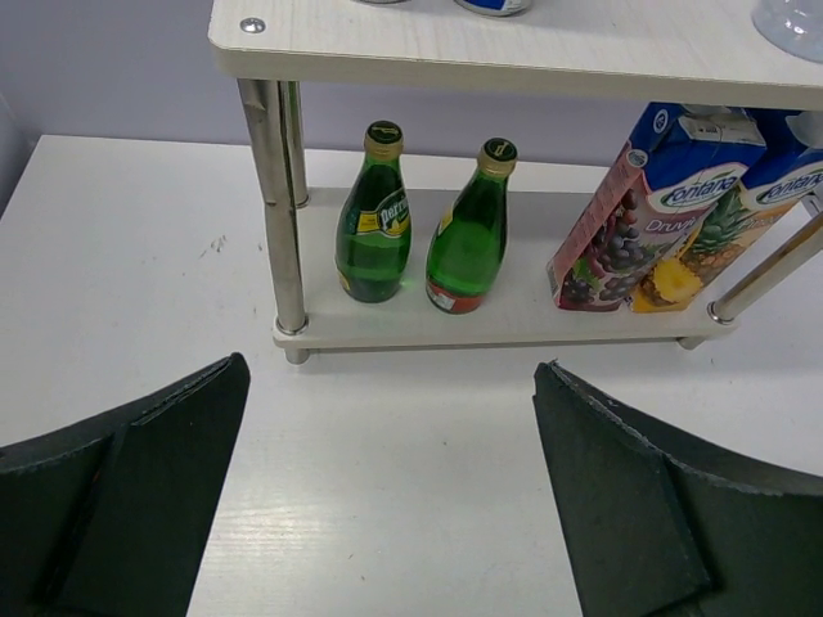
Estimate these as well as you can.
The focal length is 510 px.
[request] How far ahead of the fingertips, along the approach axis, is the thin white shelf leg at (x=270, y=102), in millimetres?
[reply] 175 mm
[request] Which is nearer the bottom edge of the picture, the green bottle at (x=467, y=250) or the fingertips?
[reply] The fingertips
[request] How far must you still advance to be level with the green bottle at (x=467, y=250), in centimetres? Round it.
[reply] 23 cm
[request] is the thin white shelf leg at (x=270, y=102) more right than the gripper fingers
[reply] No
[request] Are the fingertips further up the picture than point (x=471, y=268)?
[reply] No
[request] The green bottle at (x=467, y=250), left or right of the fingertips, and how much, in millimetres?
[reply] 52 mm to the right
